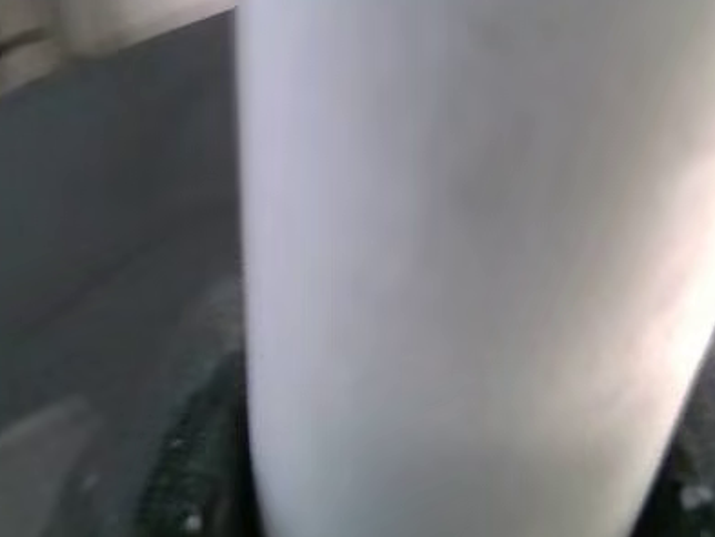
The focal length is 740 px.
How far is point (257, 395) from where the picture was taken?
0.062 meters

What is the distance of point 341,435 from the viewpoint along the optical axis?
57mm

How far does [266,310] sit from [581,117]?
0.091 feet

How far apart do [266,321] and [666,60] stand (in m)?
0.035

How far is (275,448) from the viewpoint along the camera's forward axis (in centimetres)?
6.2

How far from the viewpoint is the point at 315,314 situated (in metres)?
0.055

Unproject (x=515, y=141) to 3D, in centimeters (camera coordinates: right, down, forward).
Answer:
(1.1, -0.9, 5.1)

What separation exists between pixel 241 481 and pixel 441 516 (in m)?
0.017

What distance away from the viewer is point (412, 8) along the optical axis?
0.159 feet

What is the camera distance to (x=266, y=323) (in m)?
0.059

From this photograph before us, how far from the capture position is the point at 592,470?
5.8 cm

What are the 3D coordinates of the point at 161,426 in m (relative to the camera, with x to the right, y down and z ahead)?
(-0.017, 0.013, 0.064)

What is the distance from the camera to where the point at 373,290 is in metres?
0.054

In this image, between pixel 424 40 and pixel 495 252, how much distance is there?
1.6cm

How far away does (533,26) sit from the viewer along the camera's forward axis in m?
0.047

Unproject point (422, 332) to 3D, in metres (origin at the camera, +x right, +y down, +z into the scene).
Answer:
(0.005, 0.005, 0.054)
